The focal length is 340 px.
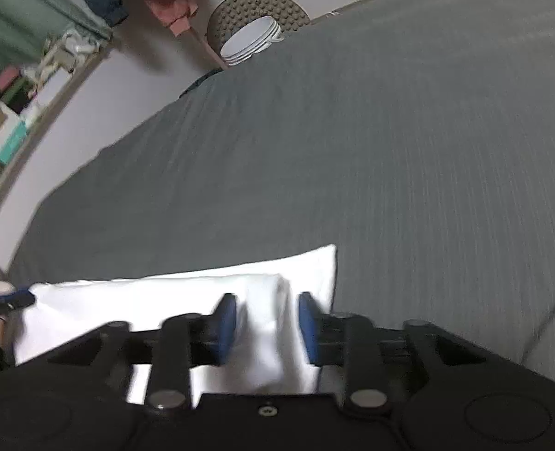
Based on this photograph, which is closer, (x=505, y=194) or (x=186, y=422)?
(x=186, y=422)

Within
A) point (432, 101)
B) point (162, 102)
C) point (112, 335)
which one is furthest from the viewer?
point (162, 102)

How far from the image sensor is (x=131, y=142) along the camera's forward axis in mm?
512

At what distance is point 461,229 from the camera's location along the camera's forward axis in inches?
5.85

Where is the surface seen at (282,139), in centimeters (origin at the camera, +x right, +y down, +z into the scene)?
(0.4, -6.8, 26.7)

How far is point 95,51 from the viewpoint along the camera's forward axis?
1034 mm

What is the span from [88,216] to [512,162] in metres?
0.509

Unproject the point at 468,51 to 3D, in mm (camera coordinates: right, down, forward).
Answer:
(141, -127, 199)

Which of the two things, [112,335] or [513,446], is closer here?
[513,446]

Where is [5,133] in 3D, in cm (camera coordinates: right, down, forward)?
(-87.0, -29.5, 81.1)

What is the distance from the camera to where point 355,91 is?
0.247 m

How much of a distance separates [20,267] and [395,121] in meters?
0.799

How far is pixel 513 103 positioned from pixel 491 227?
3.40 inches

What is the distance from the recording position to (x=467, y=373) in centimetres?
6.1

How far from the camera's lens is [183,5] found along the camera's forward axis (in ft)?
3.591

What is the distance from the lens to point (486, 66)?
0.184 metres

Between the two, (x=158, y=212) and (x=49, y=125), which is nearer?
(x=158, y=212)

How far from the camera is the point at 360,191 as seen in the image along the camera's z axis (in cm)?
19.6

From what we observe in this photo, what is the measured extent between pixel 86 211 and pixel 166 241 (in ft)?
0.928

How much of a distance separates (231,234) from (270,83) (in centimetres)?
18.1

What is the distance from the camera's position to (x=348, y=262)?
6.91 inches

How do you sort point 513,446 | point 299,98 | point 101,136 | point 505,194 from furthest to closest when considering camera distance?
point 101,136 > point 299,98 > point 505,194 > point 513,446

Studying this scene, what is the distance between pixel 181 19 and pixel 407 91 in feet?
4.014
